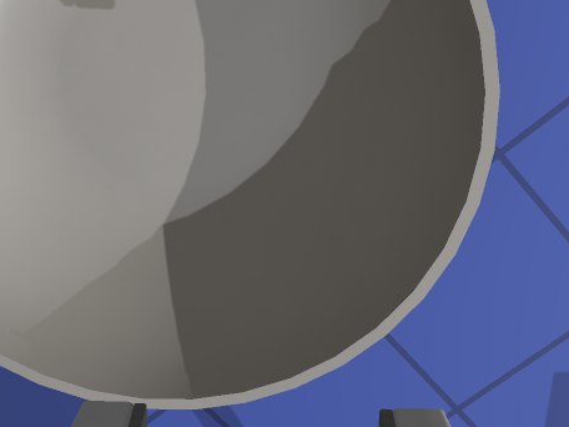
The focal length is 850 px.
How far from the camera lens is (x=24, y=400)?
254mm

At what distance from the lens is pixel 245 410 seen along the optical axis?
0.834 feet

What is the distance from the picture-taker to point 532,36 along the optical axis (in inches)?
8.27

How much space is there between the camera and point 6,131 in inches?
8.44

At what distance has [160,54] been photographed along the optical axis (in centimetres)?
20.9

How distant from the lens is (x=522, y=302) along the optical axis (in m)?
0.239

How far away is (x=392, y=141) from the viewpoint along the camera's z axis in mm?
206

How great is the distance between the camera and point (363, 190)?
212mm

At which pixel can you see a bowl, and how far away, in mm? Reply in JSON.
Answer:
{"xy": [156, 120], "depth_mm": 216}
